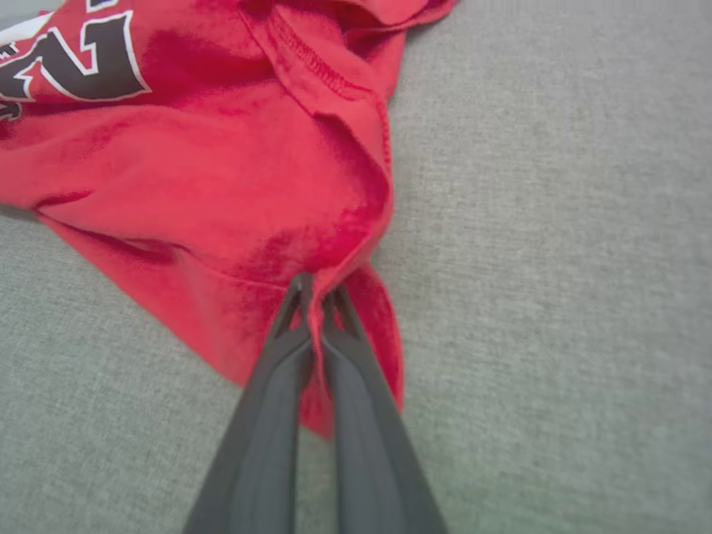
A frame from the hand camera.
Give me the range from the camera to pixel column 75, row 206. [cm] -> 13.5 cm
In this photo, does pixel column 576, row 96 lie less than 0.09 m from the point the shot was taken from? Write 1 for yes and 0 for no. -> 0
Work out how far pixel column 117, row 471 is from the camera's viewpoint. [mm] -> 98 mm
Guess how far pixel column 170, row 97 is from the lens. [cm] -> 16.4 cm
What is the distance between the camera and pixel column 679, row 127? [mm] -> 142 mm
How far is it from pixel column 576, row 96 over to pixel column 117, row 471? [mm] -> 215 mm
